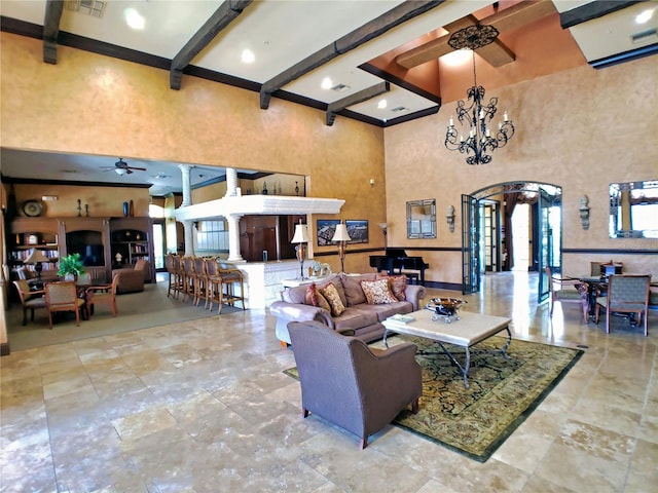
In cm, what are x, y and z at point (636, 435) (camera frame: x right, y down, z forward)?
(220, 135, 260)

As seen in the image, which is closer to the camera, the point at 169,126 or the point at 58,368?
the point at 58,368

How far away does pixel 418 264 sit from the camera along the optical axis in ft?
29.4

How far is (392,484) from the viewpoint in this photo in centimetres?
218

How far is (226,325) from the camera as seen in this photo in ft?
20.4

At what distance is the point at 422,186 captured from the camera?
9602 millimetres

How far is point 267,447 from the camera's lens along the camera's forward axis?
8.55 ft

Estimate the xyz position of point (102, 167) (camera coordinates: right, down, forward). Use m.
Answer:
(-5.90, -2.05, 9.49)

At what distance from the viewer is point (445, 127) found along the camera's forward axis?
906 cm

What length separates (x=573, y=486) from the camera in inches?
83.4

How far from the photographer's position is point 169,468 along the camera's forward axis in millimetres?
2404

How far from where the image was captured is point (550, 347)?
4492mm

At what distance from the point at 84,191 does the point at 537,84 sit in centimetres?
1278

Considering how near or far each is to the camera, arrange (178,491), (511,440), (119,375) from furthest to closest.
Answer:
(119,375), (511,440), (178,491)

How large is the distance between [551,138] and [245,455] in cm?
806

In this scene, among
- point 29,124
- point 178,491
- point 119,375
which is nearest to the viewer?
point 178,491

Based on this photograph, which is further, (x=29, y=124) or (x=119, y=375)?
(x=29, y=124)

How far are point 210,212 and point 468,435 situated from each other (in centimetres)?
754

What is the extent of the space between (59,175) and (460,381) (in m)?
11.7

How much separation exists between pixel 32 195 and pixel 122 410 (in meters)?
10.4

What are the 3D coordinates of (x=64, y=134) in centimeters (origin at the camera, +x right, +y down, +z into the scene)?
(-385, -164, 530)

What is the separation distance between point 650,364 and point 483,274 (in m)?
8.28

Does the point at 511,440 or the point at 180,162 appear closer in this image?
the point at 511,440
